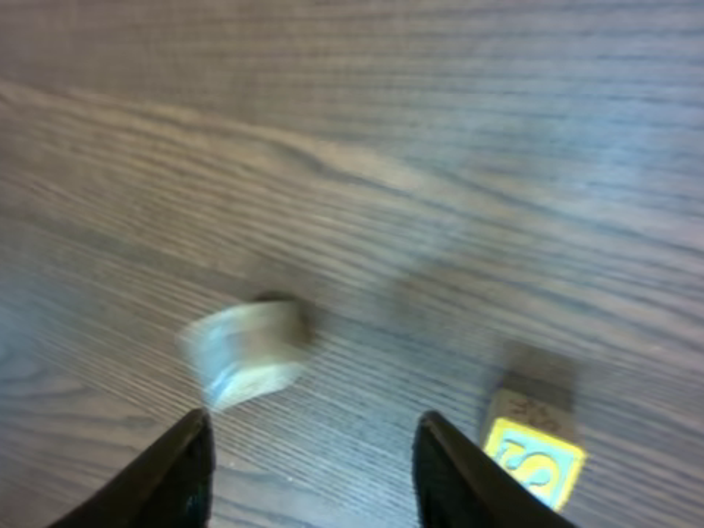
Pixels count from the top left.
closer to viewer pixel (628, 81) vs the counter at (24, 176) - Pixel (628, 81).
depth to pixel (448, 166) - 0.195 metres.
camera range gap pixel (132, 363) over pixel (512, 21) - 0.068 metres.
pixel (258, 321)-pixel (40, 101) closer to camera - Pixel (258, 321).
